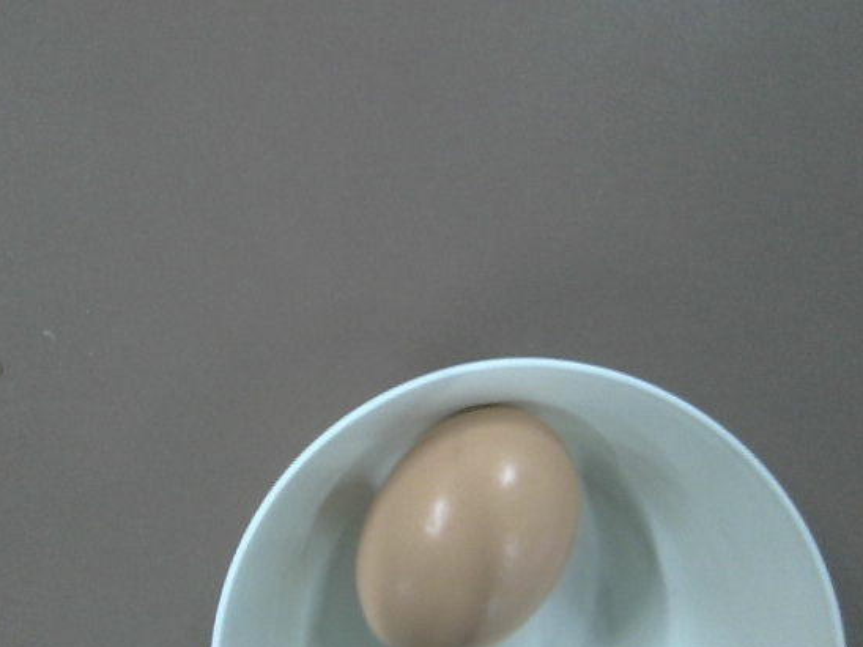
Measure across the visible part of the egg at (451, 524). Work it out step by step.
Actual span ~ 4.1 cm
Opposite edges: (386, 479), (548, 591)
Span in pixels = sqrt((548 - 386)**2 + (591 - 479)**2) = 197 px
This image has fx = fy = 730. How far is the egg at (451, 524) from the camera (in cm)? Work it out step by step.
Distance from the camera = focal length * actual span / span in pixels = 730 * 4.1 / 197 = 15.2 cm
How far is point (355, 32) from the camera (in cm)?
19.9
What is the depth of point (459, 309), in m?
0.192
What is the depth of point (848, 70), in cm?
20.0
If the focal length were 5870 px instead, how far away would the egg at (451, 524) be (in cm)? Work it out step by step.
Distance from the camera = focal length * actual span / span in pixels = 5870 * 4.1 / 197 = 122.2 cm
